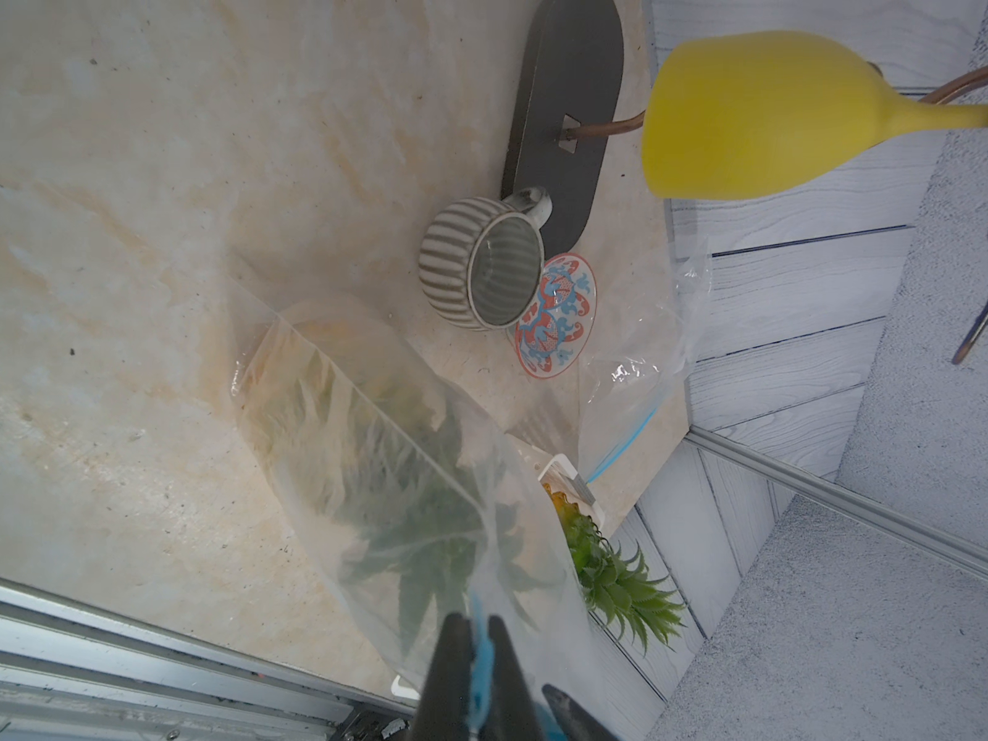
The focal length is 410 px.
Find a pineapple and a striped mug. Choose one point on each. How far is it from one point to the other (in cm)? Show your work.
Pineapple: pixel (622, 593), depth ~ 45.1 cm
Striped mug: pixel (481, 233), depth ~ 30.6 cm
Gap across the image ~ 35.1 cm
Depth gap = 45.1 - 30.6 = 14.5 cm
Total distance = sqrt(gap across the image**2 + depth gap**2) = sqrt(35.1**2 + 14.5**2) = 38.0 cm
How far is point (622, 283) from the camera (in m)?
0.56
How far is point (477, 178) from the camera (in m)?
0.38
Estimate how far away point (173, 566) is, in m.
0.33
